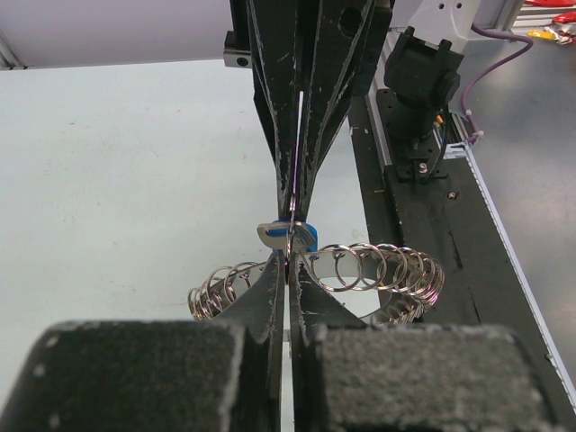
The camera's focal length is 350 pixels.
Query: Please report the distance between the lens and point (162, 94).
Result: ~0.633 m
Query: For point (408, 184) and the blue-headed key at (304, 237), which is farther from the camera?
Result: Point (408, 184)
Query: Please tell me the depth of point (170, 136) as seen from the camera.
Result: ~0.568 m
Query: how far is it the blue-headed key at (304, 237) to point (408, 184)
Result: ~0.357 m
Query: Taking point (271, 106) as the closer one, how much farther is point (58, 255)?
Result: ~0.306 m
Query: Answer this for the image: point (68, 155) closer to the camera than point (40, 52)?
Result: Yes
Query: how far is it point (58, 255) to point (271, 106)
Result: ~0.434 m
